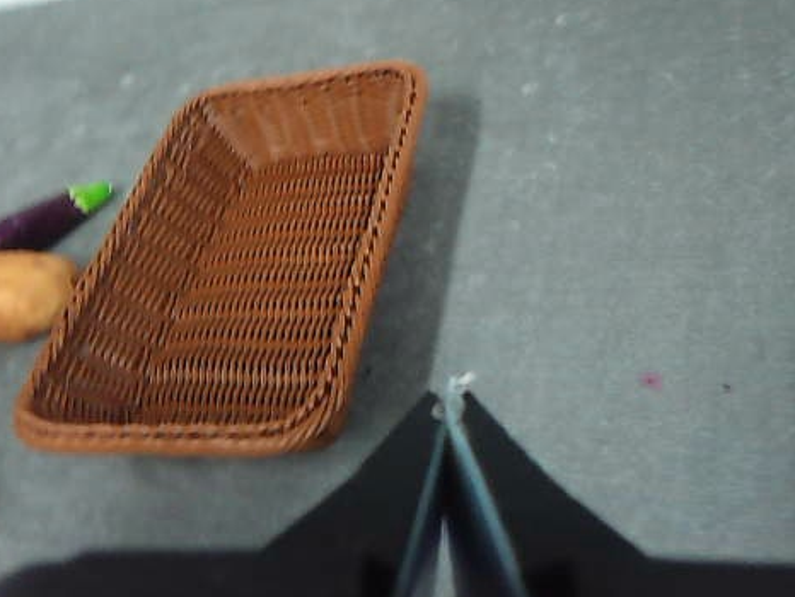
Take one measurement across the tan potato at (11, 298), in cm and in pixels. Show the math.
True span ≈ 6.0 cm
Edges: (11, 251), (11, 340)
Apparent span = 340 − 251 = 89 px
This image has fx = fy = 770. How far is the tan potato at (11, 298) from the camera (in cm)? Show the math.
Distance = focal length × true span / apparent span = 770 × 6.0 / 89 = 51.9 cm
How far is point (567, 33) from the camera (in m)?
0.599
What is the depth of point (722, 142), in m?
0.482
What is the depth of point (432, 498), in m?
0.100
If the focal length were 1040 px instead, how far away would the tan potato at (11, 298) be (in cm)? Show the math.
Distance = focal length × true span / apparent span = 1040 × 6.0 / 89 = 70.1 cm
